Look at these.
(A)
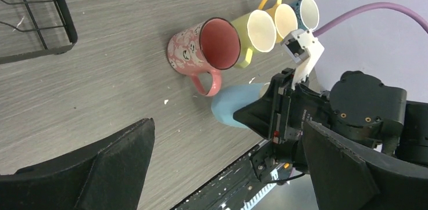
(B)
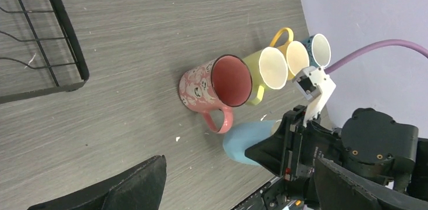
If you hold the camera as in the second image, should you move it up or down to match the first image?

down

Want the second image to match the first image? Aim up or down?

down

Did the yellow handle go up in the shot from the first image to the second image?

no

